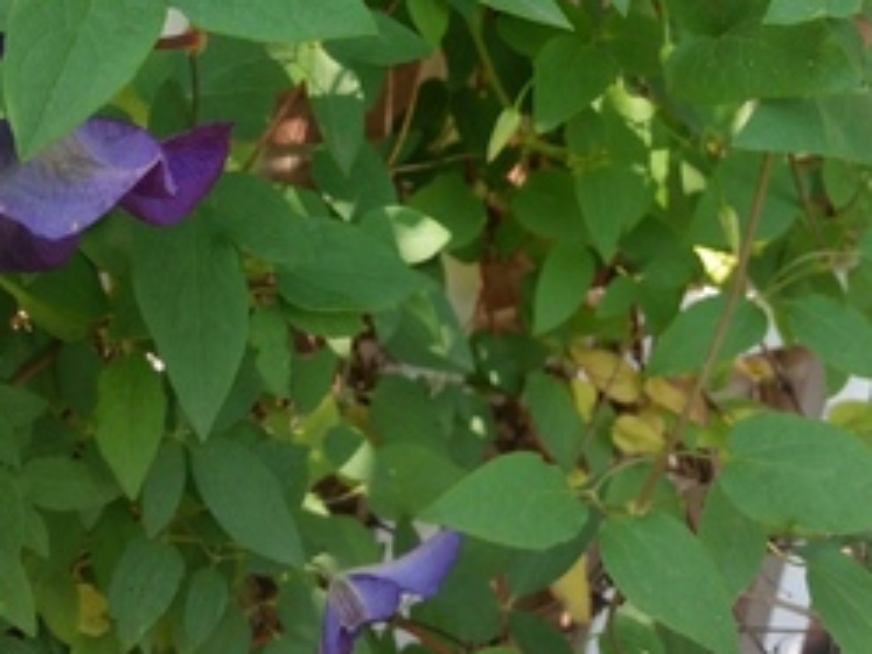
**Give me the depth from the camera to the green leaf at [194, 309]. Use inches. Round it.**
26 in

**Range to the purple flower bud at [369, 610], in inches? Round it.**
29 in

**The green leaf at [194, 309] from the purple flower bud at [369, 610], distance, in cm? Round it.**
11 cm

